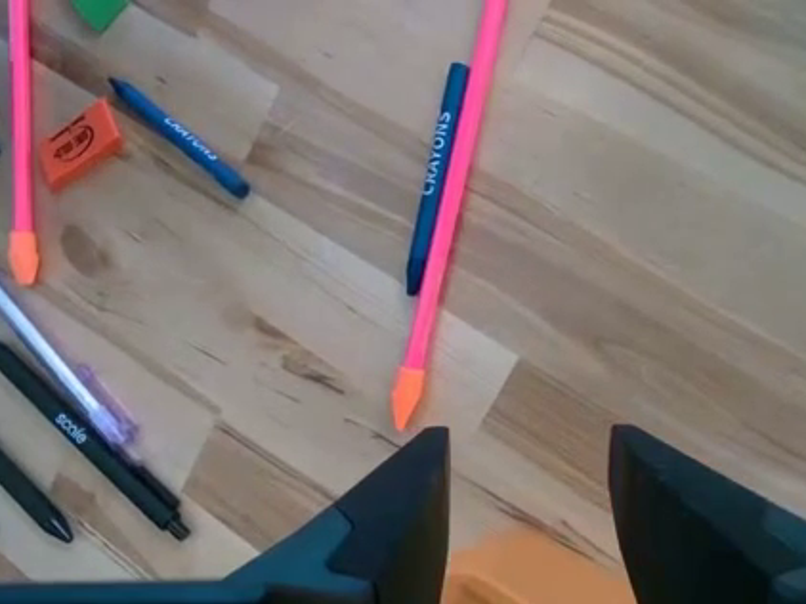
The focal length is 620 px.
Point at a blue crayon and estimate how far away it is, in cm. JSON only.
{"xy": [438, 174], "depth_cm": 23.9}
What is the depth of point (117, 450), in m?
0.283
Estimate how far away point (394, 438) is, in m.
0.251
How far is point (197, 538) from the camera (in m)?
0.277
